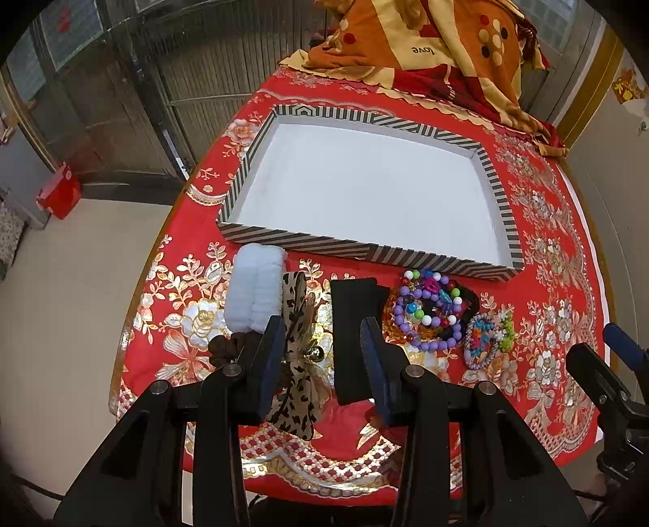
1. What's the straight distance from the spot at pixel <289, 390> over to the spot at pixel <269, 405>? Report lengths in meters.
0.086 meters
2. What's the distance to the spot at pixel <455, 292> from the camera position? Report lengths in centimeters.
Around 22.9 centimeters.
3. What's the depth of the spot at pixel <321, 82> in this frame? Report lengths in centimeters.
Maybe 42.1 centimeters.
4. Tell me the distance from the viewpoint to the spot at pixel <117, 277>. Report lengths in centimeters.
108.1 centimeters.
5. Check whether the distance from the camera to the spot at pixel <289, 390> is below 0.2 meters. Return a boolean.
True
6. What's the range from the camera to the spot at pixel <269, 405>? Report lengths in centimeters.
7.6 centimeters from the camera.
